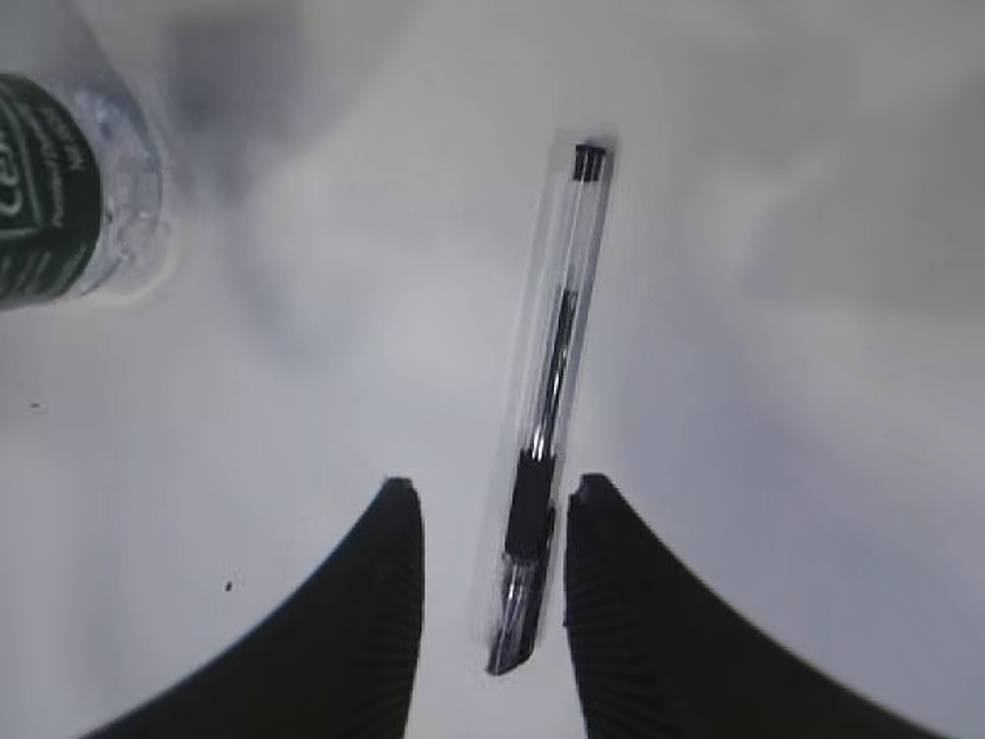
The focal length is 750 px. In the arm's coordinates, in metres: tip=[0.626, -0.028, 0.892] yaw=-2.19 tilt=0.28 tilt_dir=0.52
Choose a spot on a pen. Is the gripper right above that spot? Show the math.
Pen: at (548, 417)
Going straight down, the gripper lands at: (565, 334)
Gap right in the image ≈ -0.004 m
Gap up in the image ≈ -0.024 m
Image right, in the arm's axes = (cos(yaw), sin(yaw)) = (cos(-2.19), sin(-2.19)) = (-0.580, -0.814)
Image up, in the arm's axes = (-sin(yaw), cos(yaw)) = (0.814, -0.580)
Move = gap right · image right + gap up · image up = -0.004 · (-0.580, -0.814) + (-0.024) · (0.814, -0.580) = (-0.017, 0.017) m
New position = tip + move = (0.626, -0.028) + (-0.017, 0.017) = (0.609, -0.011) m
Distance to move = √((-0.017)² + 0.017²) = 0.024 m
Lined up (within 0.02 m)? 0.024 ≥ 0.02, so no
